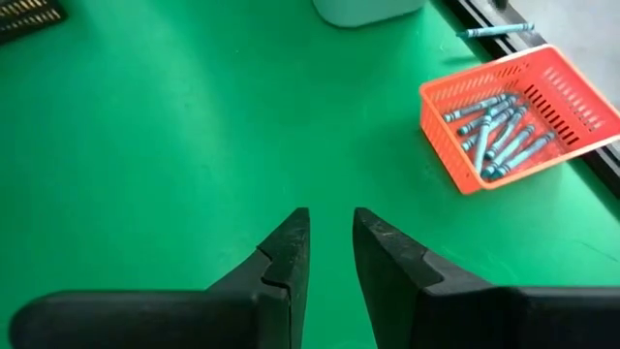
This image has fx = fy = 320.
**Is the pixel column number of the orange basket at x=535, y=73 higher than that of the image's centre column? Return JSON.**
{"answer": "yes"}

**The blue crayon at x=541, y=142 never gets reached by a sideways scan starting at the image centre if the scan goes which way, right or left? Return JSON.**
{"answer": "left"}

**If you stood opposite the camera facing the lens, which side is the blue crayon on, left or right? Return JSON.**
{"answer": "left"}

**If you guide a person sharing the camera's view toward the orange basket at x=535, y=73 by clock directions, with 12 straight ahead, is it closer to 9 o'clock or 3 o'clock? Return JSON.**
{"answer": "3 o'clock"}

